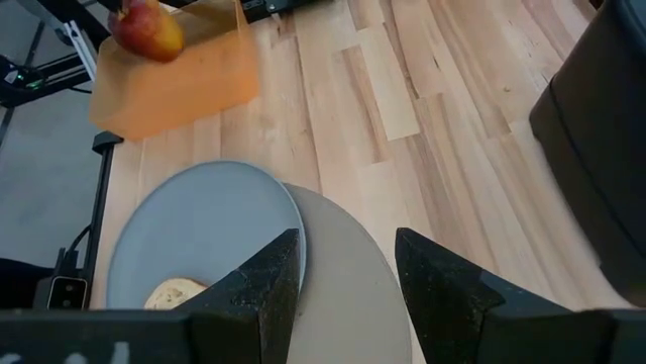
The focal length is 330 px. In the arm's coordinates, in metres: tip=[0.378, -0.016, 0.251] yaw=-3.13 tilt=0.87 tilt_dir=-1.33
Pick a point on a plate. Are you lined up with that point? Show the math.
Plate: pixel (220, 208)
Where the gripper would land if it went straight down: (397, 315)
Error right in the image ≈ -0.213 m
Error up in the image ≈ 0.136 m
Image right, in the arm's axes = (cos(yaw), sin(yaw)) = (cos(-3.13), sin(-3.13)) = (-1.000, -0.012)
Image up, in the arm's axes = (-sin(yaw), cos(yaw)) = (0.012, -1.000)
Move = error right × image right + error up × image up = -0.213 × (-1.000, -0.012) + 0.136 × (0.012, -1.000) = (0.215, -0.133) m
Goal = tip + move = (0.378, -0.016) + (0.215, -0.133) = (0.593, -0.149) m
Distance to move = √(0.215² + (-0.133)²) = 0.253 m
Lined up (within 0.02 m)? 0.253 ≥ 0.02, so no
